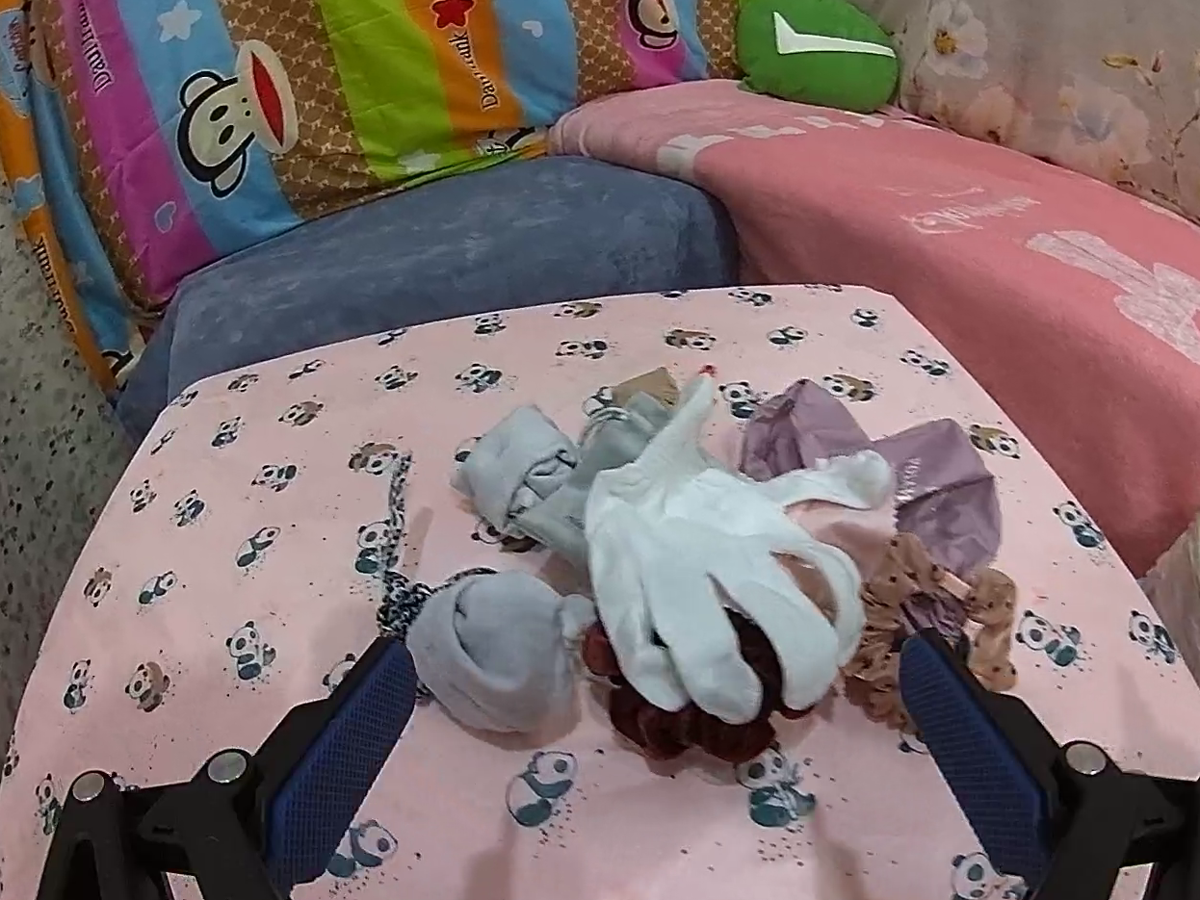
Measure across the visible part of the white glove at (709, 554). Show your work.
Physical size: about 10.6 cm
Edges: (587, 500), (862, 622)
Size in the image = sqrt((862 - 587)^2 + (622 - 500)^2) = 301 px
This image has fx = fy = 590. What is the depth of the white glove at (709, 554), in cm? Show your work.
Depth = focal length * physical size / size in the image = 590 * 10.6 / 301 = 20.8 cm
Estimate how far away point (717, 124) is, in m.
0.790
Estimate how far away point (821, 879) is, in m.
0.163
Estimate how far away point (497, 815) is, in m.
0.184
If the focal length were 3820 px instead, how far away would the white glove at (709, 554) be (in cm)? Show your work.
Depth = focal length * physical size / size in the image = 3820 * 10.6 / 301 = 134.5 cm
